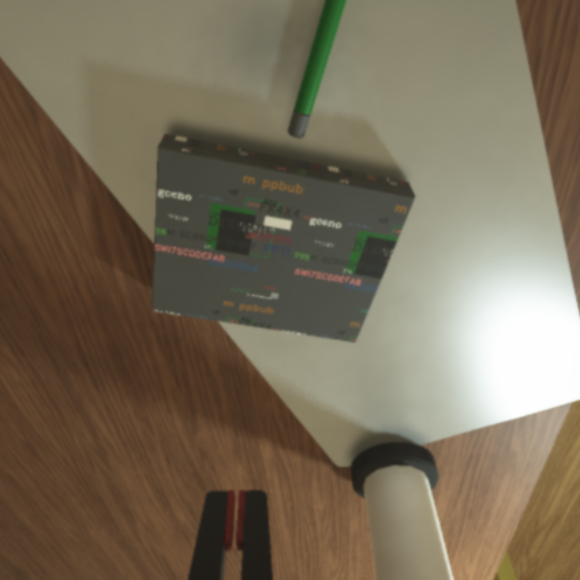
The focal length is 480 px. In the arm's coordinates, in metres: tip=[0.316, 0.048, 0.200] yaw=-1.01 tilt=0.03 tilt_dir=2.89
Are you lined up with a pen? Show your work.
Pen: pixel (324, 37)
Going straight down, the gripper lands at: (263, 174)
Offset right in the picture ≈ 0.032 m
Offset up in the picture ≈ 0.068 m
Picture right, in the arm's axes = (cos(yaw), sin(yaw)) = (cos(-1.01), sin(-1.01)) = (0.532, -0.847)
Picture up, in the arm's axes = (-sin(yaw), cos(yaw)) = (0.847, 0.532)
Move = offset right * picture right + offset up * picture up = 0.032 * (0.532, -0.847) + 0.068 * (0.847, 0.532) = (0.075, 0.009) m
Target = tip + move = (0.316, 0.048) + (0.075, 0.009) = (0.391, 0.057) m
Length of the move = sqrt(0.075^2 + 0.009^2) = 0.076 m
Lined up (within 0.02 m)? 0.076 >= 0.02, so no
